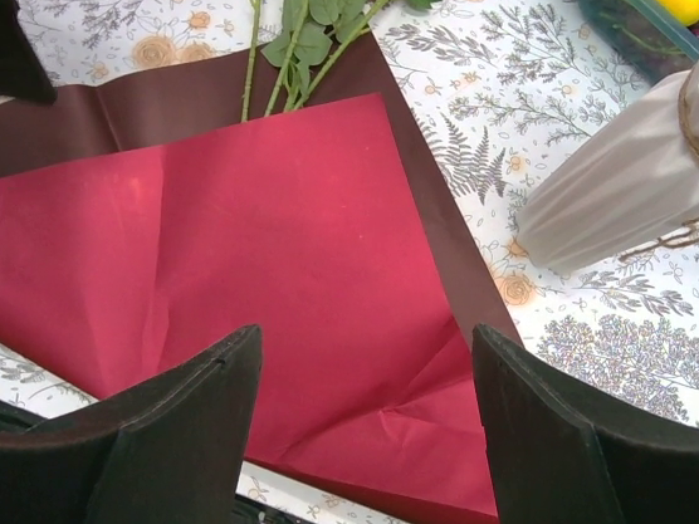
In this photo, of the spot at pixel (x=604, y=142) and the spot at pixel (x=397, y=118), the more distant one is the spot at pixel (x=397, y=118).
Seen from the camera, the spot at pixel (x=32, y=200) lies at a depth of 16.3 inches.
Between the spot at pixel (x=406, y=372) and the spot at pixel (x=561, y=84), the nearer to the camera turns out to be the spot at pixel (x=406, y=372).
